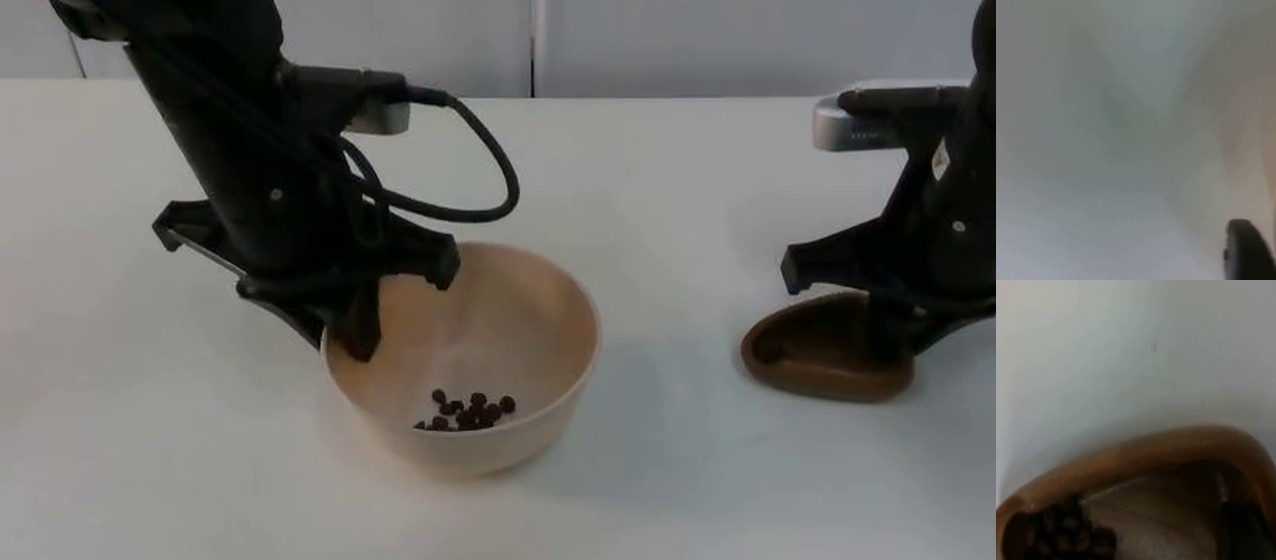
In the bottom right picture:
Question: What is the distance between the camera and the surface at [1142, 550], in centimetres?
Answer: Its depth is about 11.9 cm.

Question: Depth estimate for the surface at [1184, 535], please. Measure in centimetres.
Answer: I'd say 11.8 cm.

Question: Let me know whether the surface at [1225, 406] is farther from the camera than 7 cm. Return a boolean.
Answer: true

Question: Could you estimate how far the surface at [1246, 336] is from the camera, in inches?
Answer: Estimated at 4.8 in.

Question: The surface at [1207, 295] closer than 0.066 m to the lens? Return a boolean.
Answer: false

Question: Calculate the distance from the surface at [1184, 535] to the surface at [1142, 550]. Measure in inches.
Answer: About 0.6 in.

